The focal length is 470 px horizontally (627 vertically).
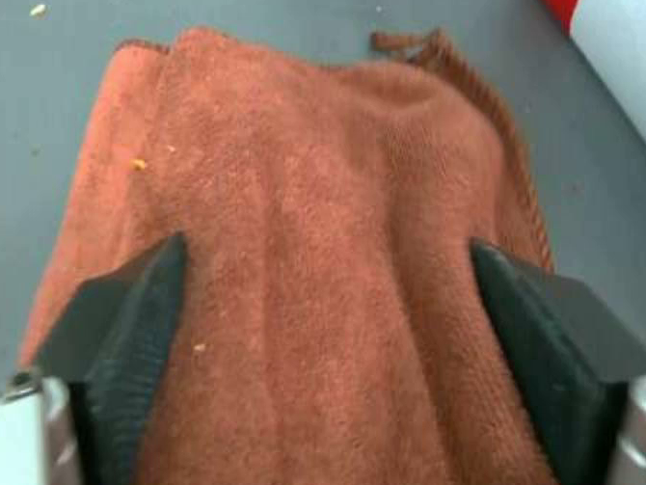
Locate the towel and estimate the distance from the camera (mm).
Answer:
(323, 245), 125 mm

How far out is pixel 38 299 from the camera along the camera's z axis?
12.0cm

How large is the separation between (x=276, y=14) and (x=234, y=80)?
94mm

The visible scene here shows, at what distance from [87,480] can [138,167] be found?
7.7cm

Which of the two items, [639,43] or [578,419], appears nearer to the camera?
[578,419]

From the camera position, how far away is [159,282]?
0.102 m

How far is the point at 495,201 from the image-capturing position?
0.151 m

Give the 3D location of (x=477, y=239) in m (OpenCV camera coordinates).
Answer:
(0.041, -0.001, 0.129)

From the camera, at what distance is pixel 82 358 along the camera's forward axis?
0.257 feet

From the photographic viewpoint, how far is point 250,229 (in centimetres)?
12.2

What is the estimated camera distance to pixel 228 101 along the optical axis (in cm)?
14.4

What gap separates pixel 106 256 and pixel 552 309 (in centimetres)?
10.6

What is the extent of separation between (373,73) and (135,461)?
13.1 centimetres

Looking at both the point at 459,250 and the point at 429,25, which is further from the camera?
the point at 429,25

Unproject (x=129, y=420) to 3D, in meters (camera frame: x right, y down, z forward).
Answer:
(-0.037, 0.026, 0.087)

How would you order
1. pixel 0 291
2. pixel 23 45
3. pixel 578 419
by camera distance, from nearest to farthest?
pixel 578 419 → pixel 0 291 → pixel 23 45

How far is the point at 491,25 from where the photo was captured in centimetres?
25.3

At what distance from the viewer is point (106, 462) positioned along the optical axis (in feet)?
0.259
